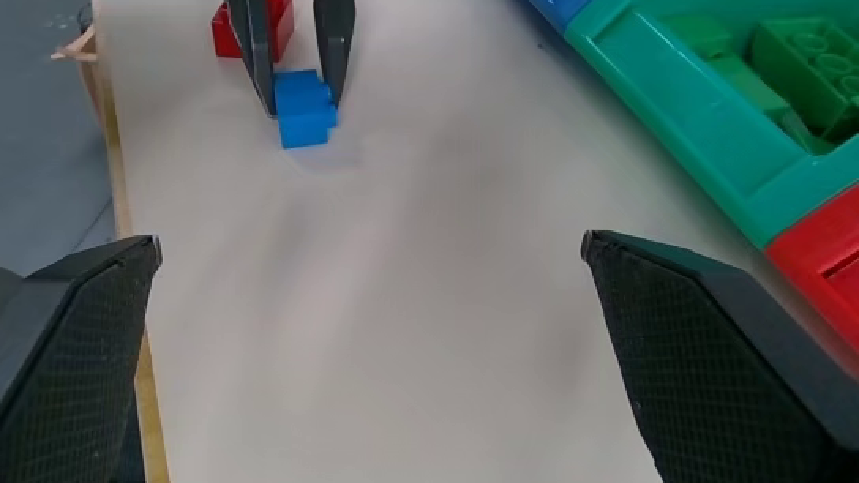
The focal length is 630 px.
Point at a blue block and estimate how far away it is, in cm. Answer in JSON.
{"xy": [307, 109], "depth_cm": 24.5}
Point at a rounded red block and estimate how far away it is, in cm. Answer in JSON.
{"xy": [815, 251], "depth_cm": 17.9}
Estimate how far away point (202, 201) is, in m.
0.239
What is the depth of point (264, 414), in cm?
18.4
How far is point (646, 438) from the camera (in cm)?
8.4
